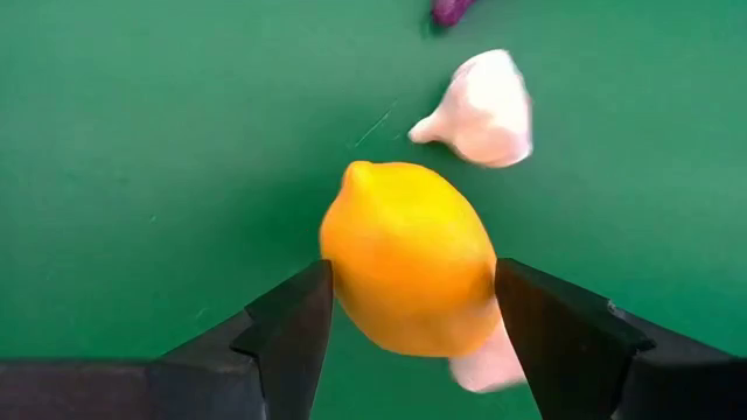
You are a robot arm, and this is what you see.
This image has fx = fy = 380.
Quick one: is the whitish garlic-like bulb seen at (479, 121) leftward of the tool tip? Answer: No
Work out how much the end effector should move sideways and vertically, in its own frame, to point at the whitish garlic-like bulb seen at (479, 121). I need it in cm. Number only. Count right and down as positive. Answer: 2.1, -4.2
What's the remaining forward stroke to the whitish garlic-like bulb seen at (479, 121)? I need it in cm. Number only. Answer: 2.1
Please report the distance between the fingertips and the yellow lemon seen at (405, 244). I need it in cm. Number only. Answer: 1.3
